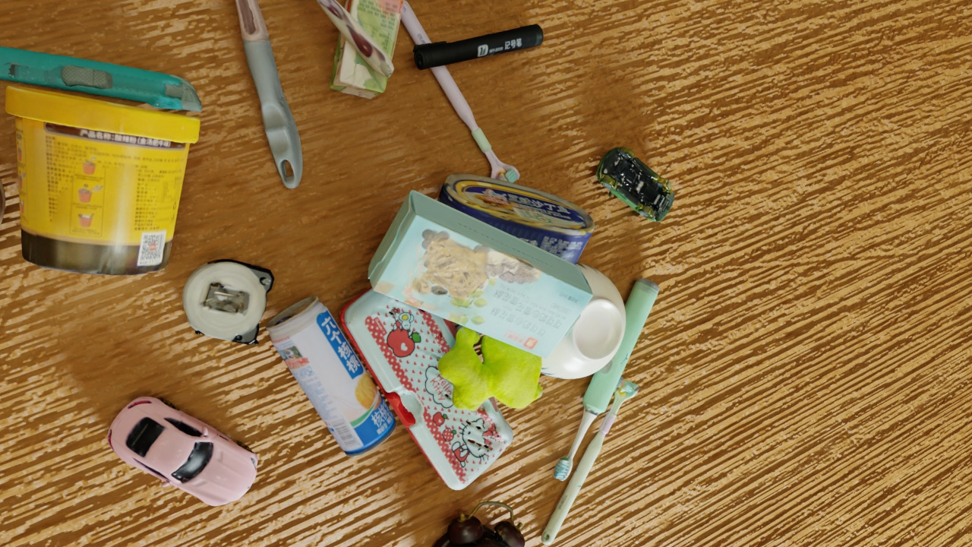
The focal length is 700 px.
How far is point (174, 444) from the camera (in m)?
0.547
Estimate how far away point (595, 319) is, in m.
0.638
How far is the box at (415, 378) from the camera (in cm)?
61.9
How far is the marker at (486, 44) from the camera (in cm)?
62.5
